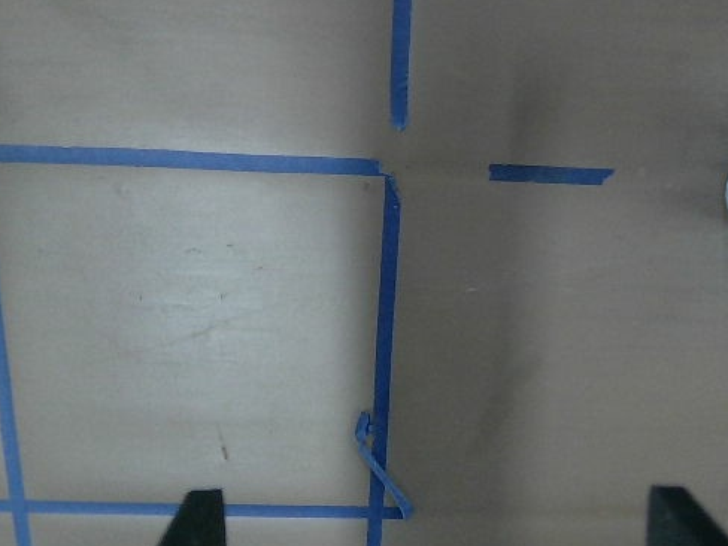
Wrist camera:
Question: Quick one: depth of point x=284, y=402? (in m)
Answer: 0.451 meters

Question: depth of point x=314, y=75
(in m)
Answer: 0.381 meters

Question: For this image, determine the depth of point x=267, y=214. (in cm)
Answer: 40.8 centimeters

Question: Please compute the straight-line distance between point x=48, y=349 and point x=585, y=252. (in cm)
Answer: 33.7 centimeters

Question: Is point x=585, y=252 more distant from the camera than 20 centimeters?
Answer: Yes

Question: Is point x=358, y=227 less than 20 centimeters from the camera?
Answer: No

